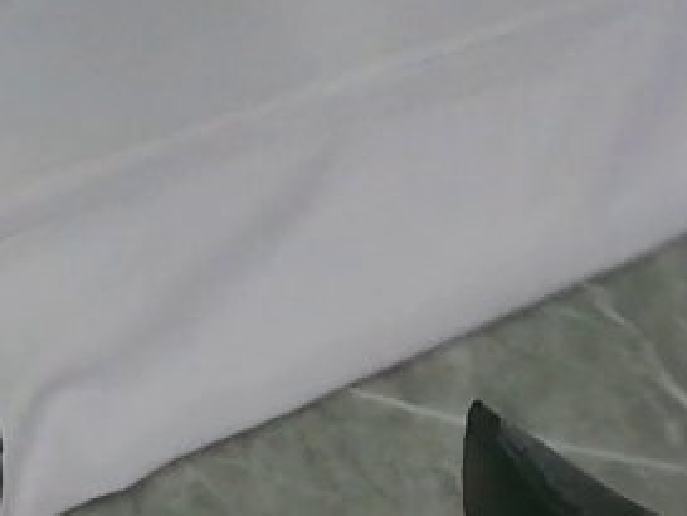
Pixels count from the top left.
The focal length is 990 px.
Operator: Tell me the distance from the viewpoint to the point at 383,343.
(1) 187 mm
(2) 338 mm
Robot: 2
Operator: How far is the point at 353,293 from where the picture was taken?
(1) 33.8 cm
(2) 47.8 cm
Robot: 1
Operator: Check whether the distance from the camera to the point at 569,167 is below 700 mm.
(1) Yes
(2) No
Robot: 1
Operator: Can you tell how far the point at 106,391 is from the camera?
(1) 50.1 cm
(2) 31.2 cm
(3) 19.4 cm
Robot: 2
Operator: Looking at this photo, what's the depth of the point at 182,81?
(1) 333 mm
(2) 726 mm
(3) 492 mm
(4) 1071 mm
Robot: 1
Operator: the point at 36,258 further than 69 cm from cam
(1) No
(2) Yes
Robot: 1
